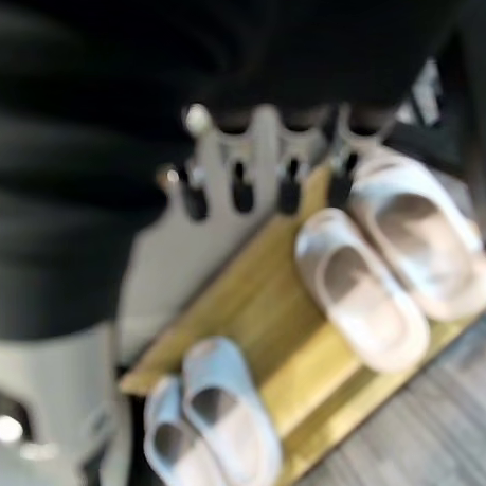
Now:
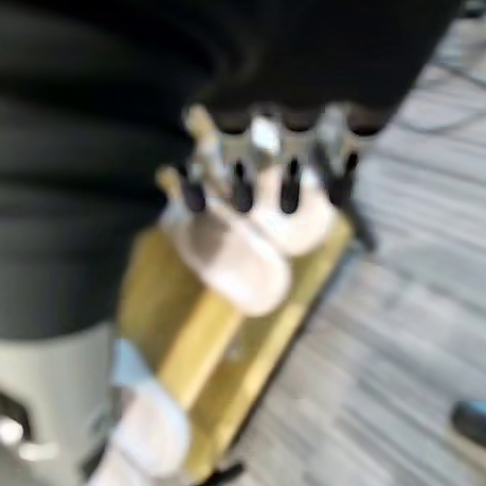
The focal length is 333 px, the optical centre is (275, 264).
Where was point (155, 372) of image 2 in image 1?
[257, 388]
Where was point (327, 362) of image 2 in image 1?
[425, 431]
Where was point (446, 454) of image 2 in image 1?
out of view
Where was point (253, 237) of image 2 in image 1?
[396, 289]
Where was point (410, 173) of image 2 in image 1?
out of view
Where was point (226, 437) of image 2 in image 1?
[299, 470]
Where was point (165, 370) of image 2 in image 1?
[267, 389]
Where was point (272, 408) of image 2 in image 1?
[351, 458]
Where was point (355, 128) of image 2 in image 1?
on the gripper
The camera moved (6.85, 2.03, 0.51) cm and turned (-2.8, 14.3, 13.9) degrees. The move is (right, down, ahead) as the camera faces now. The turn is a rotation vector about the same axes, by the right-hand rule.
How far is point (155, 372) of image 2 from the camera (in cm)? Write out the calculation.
In image 1: (257, 388)
Lens distortion: small
Without the rotation = (257, 388) rotated by (2.8, -14.3, -13.9) degrees = (202, 385)
Parallax in x = 202 - 155 = 47 px
Pixels from centre = 202 - 275 = -73 px
Depth = (focal length * move right - pixels from centre * move ahead) / parallax = (333 * 6.85 - (-73) * 0.51) / 47 = (2281.05 - (-37.23)) / 47 = 2318.28 / 47 = 49.3 cm
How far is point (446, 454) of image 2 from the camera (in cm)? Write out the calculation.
In image 1: out of view, so can't triangulate
Depth by eye ~ 54.2 cm
